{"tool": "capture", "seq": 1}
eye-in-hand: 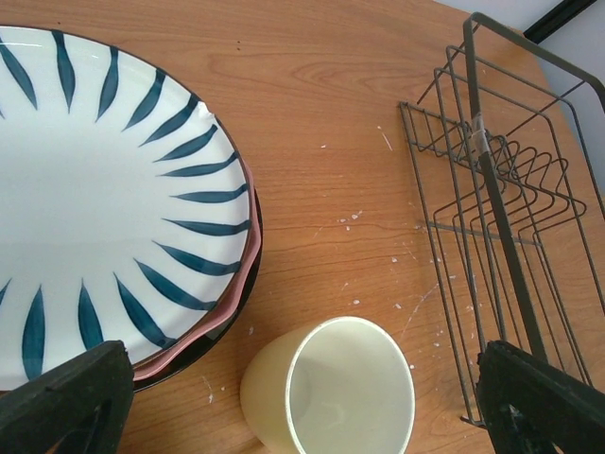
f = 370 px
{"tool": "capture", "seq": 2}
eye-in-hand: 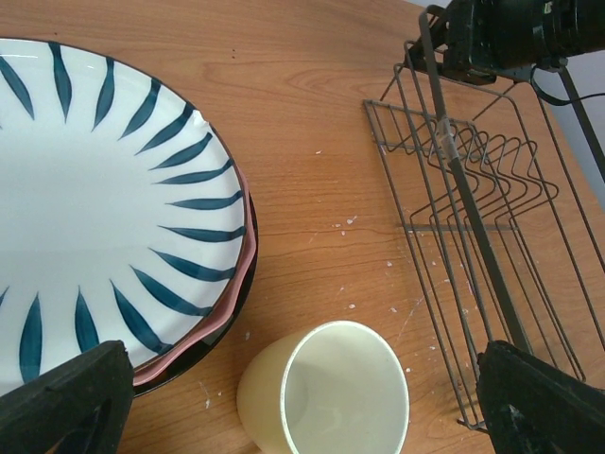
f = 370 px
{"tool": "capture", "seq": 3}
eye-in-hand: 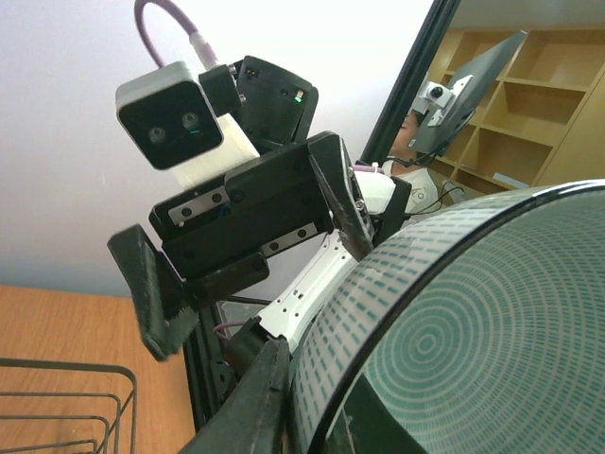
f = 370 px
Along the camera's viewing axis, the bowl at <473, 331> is 12.6 cm out.
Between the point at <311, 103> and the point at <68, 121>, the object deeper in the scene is the point at <68, 121>.
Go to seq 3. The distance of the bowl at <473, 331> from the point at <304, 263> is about 75.1 cm.
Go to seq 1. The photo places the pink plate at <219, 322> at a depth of 20.6 cm.
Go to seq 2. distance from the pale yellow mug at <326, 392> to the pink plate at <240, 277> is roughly 11.4 cm
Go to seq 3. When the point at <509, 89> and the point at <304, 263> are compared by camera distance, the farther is the point at <509, 89>.
